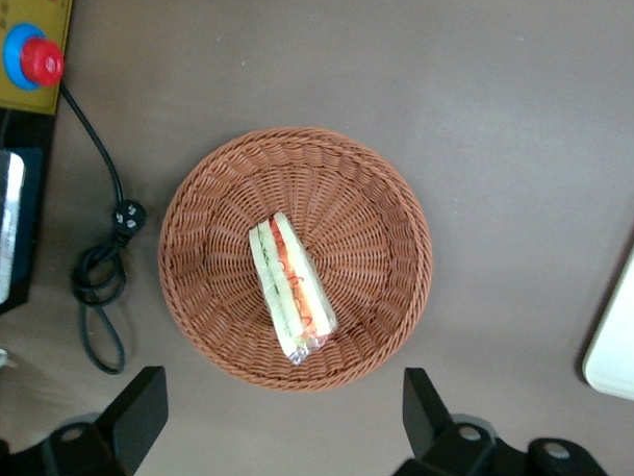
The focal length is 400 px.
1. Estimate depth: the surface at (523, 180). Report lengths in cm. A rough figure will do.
46 centimetres
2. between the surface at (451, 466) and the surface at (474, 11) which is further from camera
the surface at (474, 11)
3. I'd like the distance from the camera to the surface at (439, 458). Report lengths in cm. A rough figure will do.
9 centimetres
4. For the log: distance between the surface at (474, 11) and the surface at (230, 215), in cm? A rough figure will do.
34 centimetres
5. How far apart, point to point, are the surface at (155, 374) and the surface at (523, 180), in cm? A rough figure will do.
45 centimetres
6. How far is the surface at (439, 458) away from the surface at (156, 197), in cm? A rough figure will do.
45 centimetres
